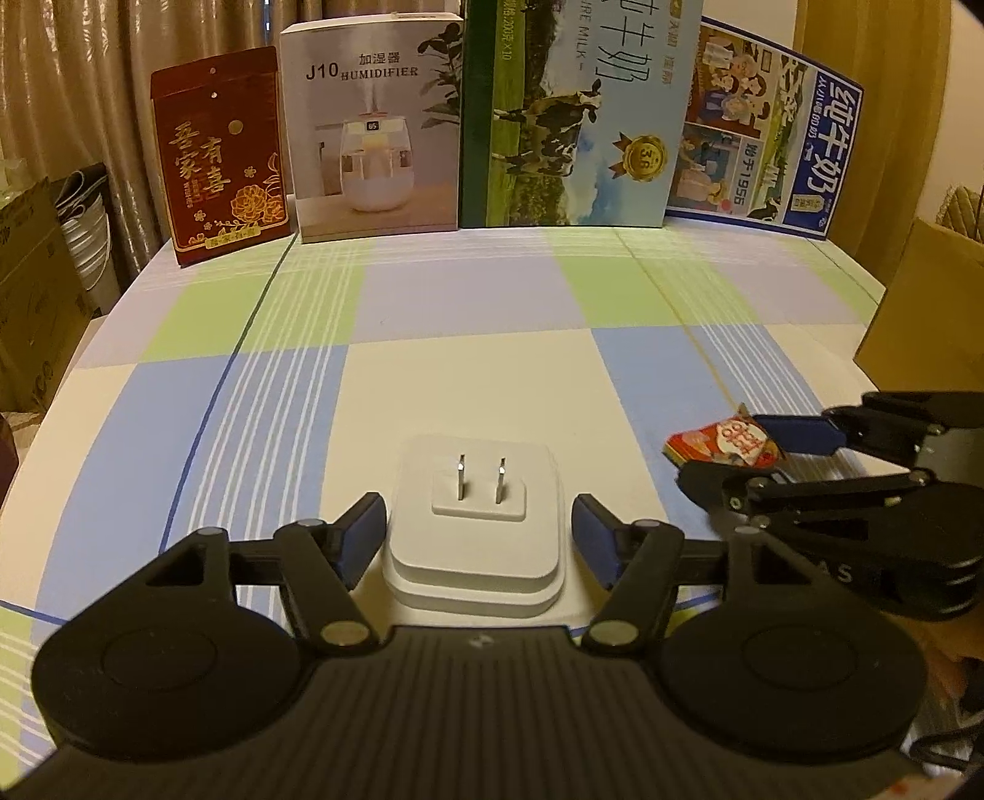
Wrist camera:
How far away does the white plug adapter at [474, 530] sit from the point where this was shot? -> 14.0 cm from the camera.
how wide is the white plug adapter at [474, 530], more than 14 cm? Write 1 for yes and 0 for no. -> 0
